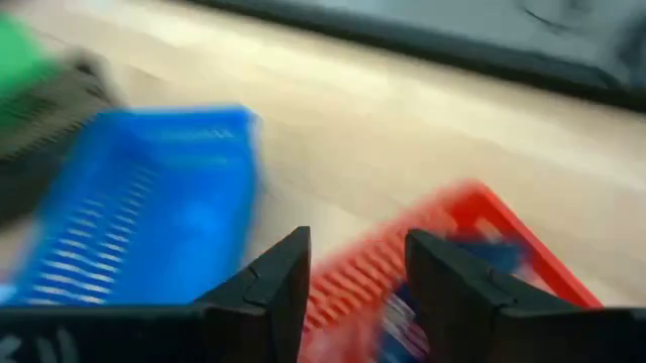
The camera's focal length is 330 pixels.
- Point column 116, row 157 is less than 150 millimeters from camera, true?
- nope
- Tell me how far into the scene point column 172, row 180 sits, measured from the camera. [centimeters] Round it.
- Somewhere near 27 centimeters.
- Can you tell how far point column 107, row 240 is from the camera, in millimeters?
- It's about 218 millimeters away.
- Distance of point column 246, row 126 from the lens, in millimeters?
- The depth is 218 millimeters.
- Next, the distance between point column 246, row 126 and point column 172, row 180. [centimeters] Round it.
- About 9 centimeters.
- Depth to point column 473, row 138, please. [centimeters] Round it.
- Roughly 25 centimeters from the viewpoint.
